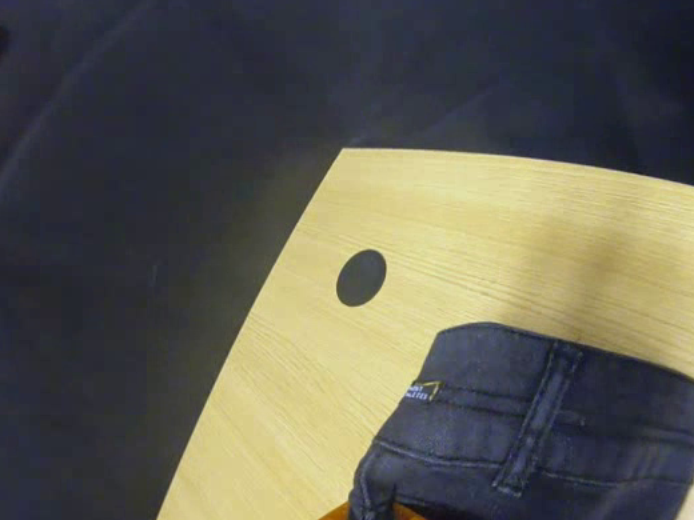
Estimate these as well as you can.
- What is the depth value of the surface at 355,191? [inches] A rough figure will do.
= 18
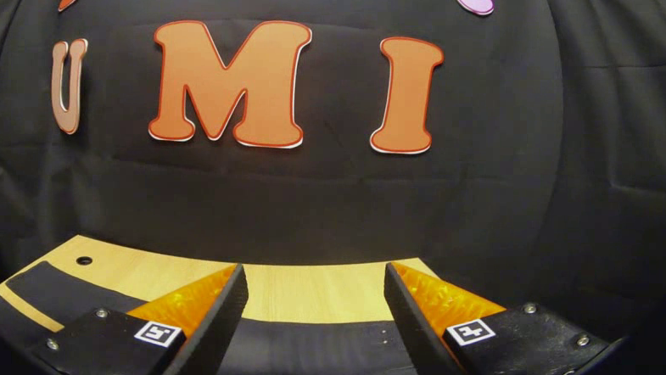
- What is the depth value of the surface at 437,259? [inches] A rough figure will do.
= 31
